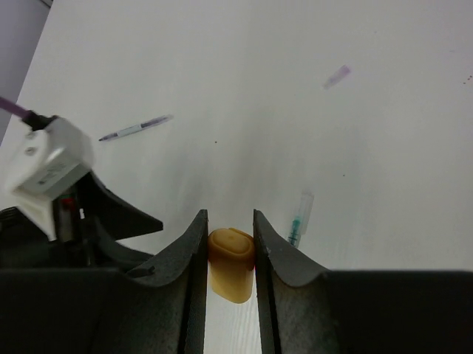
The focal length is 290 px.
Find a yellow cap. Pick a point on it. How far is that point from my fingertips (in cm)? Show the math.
Where the fingertips would meet: at (231, 218), depth ≈ 14.9 cm
Yellow cap: at (231, 271), depth ≈ 12.1 cm
Forward = object depth - fingertip depth = 12.1 - 14.9 = -2.8 cm
Right of the fingertips ≈ 0.0 cm
Down from the fingertips ≈ 1.9 cm
Straight-line distance = √(forward² + right² + down²) = √((-2.8)² + 0.0² + 1.9²) = 3.4 cm
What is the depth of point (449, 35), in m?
0.30
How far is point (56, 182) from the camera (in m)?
0.18
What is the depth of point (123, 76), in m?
0.50
